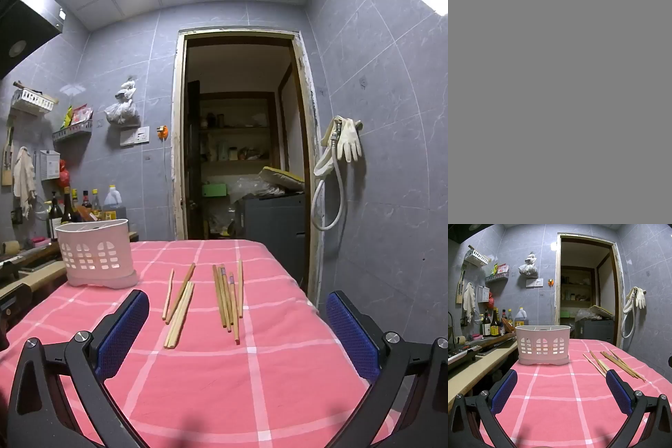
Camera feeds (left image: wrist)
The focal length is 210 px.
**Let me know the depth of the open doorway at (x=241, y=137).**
225.9 cm

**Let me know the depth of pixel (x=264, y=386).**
14.3 cm

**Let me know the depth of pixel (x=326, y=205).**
101.1 cm

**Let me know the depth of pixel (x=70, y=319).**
23.8 cm

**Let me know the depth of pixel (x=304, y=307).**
27.8 cm

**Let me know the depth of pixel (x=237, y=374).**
16.2 cm

